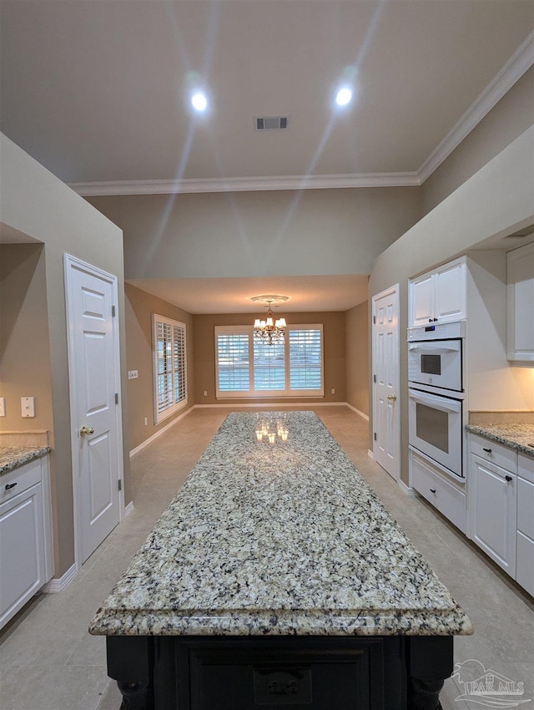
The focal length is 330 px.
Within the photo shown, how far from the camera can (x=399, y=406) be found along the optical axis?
11.6 ft

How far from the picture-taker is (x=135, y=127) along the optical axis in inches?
122

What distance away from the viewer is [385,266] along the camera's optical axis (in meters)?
3.82

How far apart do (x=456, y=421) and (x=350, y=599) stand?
2.25 metres

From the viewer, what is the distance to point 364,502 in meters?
1.11

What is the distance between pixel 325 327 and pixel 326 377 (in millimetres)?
1297

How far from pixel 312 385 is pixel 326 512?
7.56m

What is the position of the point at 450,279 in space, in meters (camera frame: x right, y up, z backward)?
(1.47, 0.60, -2.62)

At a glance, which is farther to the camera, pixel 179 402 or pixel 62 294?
pixel 179 402

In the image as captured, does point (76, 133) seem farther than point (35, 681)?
Yes

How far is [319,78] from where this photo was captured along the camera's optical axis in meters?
2.55

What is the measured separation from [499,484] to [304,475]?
1.60 m

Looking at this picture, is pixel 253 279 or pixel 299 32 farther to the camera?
pixel 253 279

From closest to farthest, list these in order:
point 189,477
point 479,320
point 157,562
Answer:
point 157,562 < point 189,477 < point 479,320

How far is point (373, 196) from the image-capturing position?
4.24 metres

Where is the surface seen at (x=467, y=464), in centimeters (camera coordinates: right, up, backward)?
(150, -81, -245)

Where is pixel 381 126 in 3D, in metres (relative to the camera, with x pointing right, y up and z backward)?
(1.10, 2.19, -3.15)

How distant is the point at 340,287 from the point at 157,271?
2.75 m

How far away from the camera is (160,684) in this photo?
71 centimetres

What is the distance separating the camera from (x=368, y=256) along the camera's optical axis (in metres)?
4.30

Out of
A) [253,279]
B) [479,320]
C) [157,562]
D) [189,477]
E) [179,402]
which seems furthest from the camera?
[179,402]

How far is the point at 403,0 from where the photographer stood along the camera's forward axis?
199cm

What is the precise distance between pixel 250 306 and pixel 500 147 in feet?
16.8
